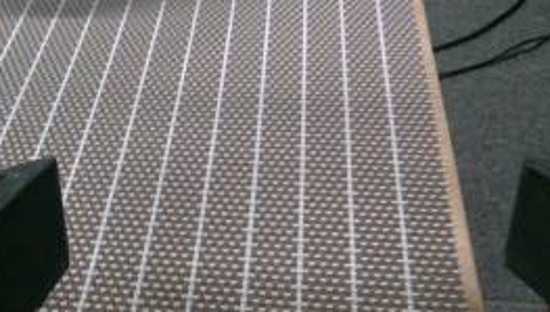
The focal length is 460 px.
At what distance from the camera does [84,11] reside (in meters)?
0.16

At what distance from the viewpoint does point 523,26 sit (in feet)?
3.60

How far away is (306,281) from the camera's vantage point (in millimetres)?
110

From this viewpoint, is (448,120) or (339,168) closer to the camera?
(339,168)

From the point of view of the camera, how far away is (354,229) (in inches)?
4.61

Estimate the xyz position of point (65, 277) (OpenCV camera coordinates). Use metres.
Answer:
(-0.051, 0.030, 0.109)

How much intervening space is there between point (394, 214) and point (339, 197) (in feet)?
0.05

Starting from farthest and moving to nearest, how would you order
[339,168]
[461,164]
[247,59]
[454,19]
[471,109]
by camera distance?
[454,19]
[471,109]
[461,164]
[247,59]
[339,168]

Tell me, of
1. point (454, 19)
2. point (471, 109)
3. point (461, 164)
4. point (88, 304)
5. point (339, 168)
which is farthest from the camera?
point (454, 19)

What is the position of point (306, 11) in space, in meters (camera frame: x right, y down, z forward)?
(0.011, -0.051, 0.160)

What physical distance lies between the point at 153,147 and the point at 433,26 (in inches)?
43.25

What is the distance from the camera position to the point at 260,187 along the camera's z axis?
12.3cm

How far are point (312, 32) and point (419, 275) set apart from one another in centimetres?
8.5

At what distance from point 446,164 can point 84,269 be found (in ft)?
0.33

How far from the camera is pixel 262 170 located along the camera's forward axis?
12.6 centimetres

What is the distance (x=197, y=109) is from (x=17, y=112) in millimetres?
57

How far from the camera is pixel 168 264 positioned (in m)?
0.11

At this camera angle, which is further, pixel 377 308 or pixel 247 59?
pixel 247 59

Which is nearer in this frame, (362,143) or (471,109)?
(362,143)

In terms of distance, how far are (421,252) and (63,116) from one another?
10.9 cm

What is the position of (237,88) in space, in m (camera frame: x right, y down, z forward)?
(-0.012, -0.021, 0.141)

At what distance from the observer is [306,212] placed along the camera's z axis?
0.392 feet

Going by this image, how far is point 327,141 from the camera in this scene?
0.429 feet
